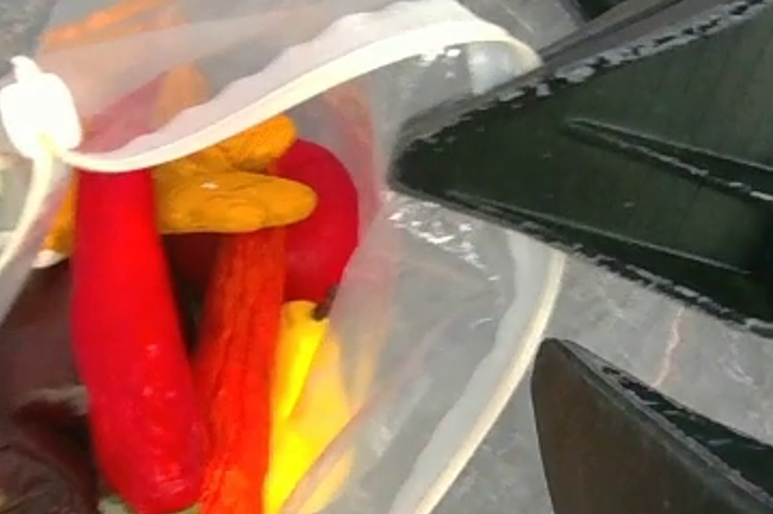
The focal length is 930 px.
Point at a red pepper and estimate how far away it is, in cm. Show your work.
Pixel: (123, 310)
Edge pixels: (87, 387), (191, 367)
Size in pixels = sqrt((191 - 87)^2 + (387 - 367)^2) = 106 px
Physical size ≈ 2.9 cm
Distance from the camera = focal length * physical size / size in pixels = 930 * 2.9 / 106 = 25.4 cm
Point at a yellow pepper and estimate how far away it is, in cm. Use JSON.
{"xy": [308, 392], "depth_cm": 30.7}
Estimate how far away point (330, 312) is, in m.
0.32
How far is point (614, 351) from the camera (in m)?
0.46
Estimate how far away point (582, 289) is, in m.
0.46
